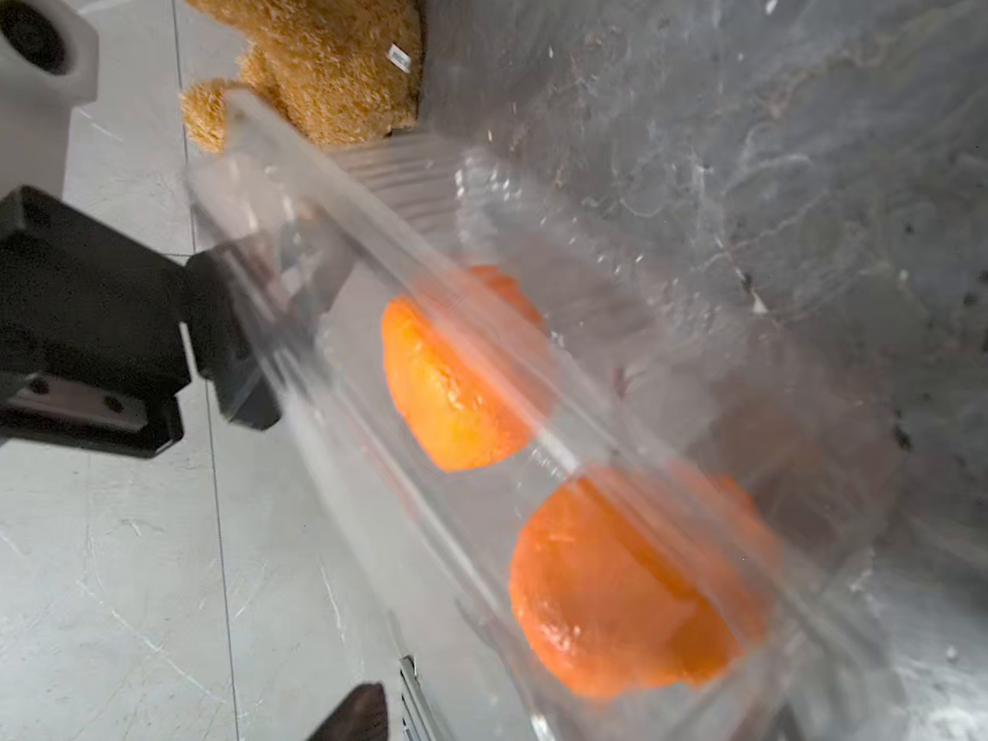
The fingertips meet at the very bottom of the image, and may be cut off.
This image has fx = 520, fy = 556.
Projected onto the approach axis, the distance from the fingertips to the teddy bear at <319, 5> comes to 318 mm.
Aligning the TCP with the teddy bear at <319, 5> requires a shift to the left.
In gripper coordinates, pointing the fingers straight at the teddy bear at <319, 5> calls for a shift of 153 mm to the left and 152 mm up.
